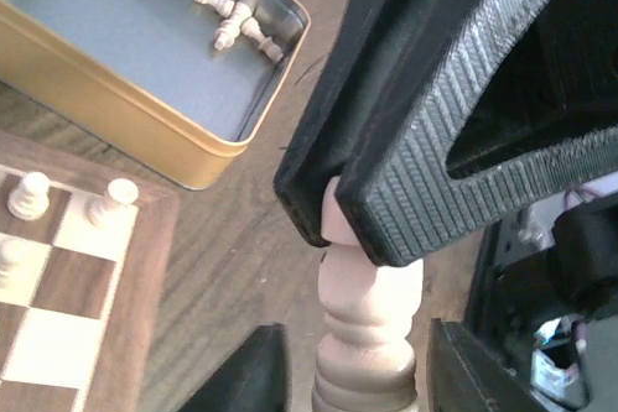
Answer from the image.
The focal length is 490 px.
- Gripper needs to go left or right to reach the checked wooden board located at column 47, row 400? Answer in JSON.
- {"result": "left"}
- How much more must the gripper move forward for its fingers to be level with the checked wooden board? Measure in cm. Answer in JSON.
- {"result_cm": 7.1}
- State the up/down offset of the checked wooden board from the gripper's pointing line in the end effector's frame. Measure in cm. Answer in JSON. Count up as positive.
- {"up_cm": -9.9}
